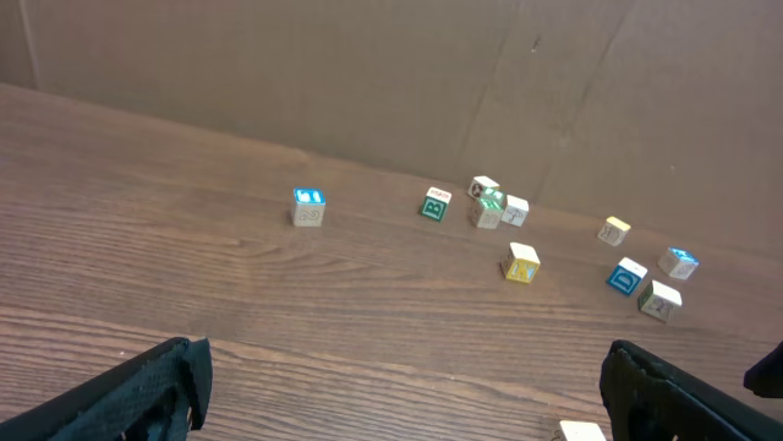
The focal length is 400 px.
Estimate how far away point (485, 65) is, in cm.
55.3
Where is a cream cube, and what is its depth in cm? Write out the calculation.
Location: (658, 299)
Edge pixels: (653, 317), (667, 286)
Size in pixels = √((667 − 653)² + (317 − 286)²) = 34 px
True size ≈ 3.8 cm
Depth = focal length × true size ÷ size in pixels = 400 × 3.8 ÷ 34 = 44.7 cm
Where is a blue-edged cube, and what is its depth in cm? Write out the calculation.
Location: (629, 273)
Edge pixels: (619, 289), (636, 262)
Size in pixels = √((636 − 619)² + (289 − 262)²) = 32 px
True size ≈ 3.9 cm
Depth = focal length × true size ÷ size in pixels = 400 × 3.9 ÷ 32 = 48.8 cm
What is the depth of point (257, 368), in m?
0.27
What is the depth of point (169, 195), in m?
0.42
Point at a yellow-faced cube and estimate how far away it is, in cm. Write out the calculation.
Location: (520, 265)
Edge pixels: (513, 280), (528, 247)
Size in pixels = √((528 − 513)² + (280 − 247)²) = 36 px
True size ≈ 4.1 cm
Depth = focal length × true size ÷ size in pixels = 400 × 4.1 ÷ 36 = 45.6 cm
